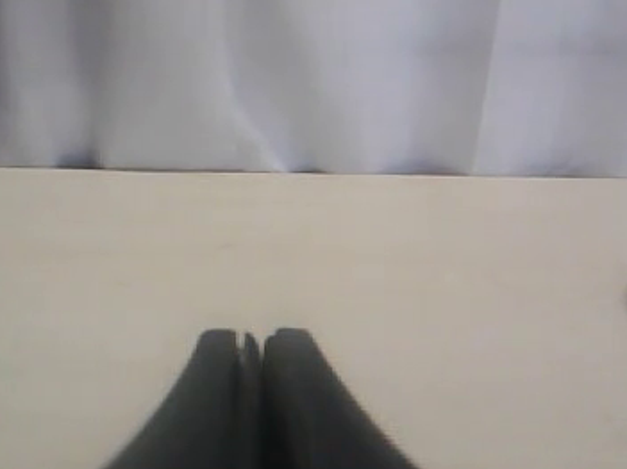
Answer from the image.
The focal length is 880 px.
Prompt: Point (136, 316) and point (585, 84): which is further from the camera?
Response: Point (585, 84), I'd say.

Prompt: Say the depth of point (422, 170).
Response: Its depth is about 709 mm.

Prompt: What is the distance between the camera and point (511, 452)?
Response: Around 438 mm.

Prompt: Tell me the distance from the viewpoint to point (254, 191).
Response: Somewhere near 667 mm.

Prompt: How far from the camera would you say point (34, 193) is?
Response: 638 mm from the camera.

